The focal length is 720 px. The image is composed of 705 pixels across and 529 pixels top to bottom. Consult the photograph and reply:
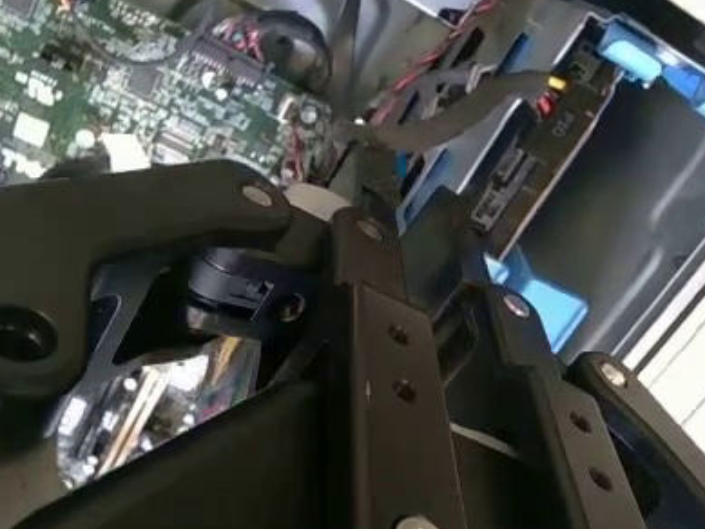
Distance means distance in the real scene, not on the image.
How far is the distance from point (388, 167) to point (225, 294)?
54 millimetres

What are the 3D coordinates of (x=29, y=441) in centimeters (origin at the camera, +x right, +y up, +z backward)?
(-3.0, -1.7, -6.9)

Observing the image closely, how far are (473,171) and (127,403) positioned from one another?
0.257 metres

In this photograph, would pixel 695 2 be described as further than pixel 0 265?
Yes

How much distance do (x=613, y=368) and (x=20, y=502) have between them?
0.089m

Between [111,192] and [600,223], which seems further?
[600,223]

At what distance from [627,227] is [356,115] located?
14.0 centimetres

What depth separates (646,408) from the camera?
110mm

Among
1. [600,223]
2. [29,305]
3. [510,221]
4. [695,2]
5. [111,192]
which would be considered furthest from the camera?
[600,223]

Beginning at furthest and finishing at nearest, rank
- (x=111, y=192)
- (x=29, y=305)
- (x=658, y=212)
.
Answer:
(x=658, y=212)
(x=111, y=192)
(x=29, y=305)

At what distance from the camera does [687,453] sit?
0.103 meters

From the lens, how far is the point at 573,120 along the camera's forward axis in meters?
0.197

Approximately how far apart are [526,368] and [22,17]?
287 millimetres

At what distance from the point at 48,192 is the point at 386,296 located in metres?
0.045

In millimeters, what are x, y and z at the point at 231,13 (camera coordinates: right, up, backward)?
(-53, 111, -313)

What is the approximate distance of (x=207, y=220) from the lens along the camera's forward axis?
97 millimetres

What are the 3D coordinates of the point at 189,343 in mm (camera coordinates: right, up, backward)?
(-23, -11, -105)

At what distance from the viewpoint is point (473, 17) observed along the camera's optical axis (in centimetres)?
24.6

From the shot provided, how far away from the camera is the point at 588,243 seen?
0.866 feet

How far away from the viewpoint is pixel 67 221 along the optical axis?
8.4 centimetres

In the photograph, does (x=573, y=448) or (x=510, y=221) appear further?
(x=510, y=221)

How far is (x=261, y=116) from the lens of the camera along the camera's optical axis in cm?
32.6

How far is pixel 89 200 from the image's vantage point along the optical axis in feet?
0.293
